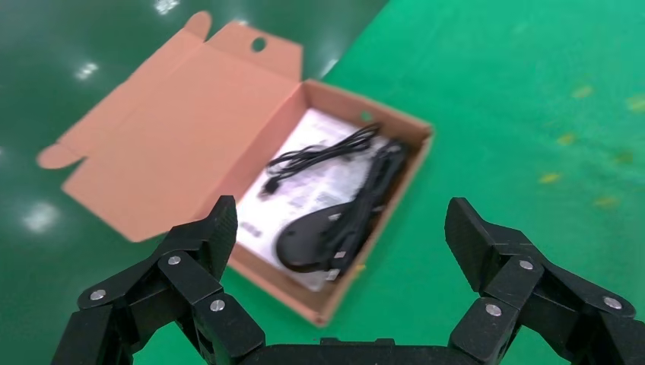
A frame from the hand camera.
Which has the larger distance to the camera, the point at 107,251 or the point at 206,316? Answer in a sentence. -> The point at 107,251 is the farther one.
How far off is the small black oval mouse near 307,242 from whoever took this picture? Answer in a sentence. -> It's about 0.352 m away.
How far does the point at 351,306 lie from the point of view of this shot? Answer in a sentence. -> The depth is 0.330 m.
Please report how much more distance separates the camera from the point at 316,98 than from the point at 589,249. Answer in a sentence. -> It's 0.110 m deeper.
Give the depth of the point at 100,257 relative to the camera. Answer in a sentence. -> I'd estimate 0.393 m.
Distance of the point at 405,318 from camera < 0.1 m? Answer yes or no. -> no
